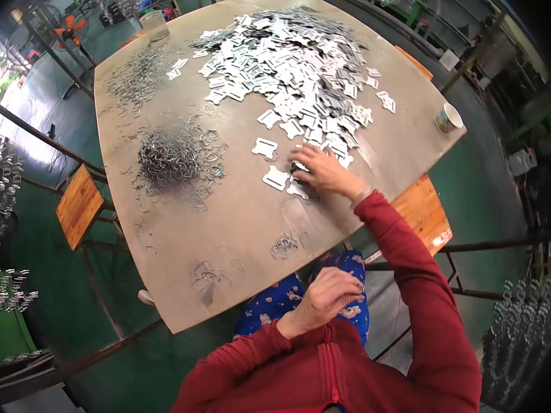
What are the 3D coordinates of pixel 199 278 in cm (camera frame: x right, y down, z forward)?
(-16.3, 15.7, 42.1)

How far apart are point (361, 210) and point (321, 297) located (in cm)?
16.5

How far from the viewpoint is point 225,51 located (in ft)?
1.79

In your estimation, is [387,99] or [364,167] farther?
[387,99]

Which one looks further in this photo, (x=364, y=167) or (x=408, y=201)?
(x=408, y=201)

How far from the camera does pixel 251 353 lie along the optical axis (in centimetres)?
30.5

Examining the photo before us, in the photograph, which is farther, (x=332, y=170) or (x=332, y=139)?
(x=332, y=139)

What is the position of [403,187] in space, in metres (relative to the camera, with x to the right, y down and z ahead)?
(0.340, -0.050, 0.483)

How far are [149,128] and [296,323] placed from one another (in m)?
0.61

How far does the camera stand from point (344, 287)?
0.29m

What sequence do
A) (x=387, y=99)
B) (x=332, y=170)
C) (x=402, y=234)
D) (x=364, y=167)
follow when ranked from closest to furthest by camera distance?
(x=402, y=234)
(x=332, y=170)
(x=364, y=167)
(x=387, y=99)

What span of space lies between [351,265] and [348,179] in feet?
1.39

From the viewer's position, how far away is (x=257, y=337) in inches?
12.61

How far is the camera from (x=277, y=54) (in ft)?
1.67

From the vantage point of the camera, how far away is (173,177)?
1.469ft

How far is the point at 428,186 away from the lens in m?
0.66

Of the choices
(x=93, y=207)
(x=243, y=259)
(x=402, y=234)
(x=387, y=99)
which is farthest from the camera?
(x=93, y=207)

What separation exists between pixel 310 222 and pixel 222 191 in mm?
208

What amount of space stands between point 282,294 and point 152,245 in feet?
1.21

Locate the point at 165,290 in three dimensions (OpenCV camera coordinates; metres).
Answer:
(-0.248, 0.192, 0.407)

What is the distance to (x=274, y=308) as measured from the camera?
1.669 ft

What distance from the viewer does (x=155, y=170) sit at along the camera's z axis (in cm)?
41.9

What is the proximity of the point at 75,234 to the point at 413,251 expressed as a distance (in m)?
1.07
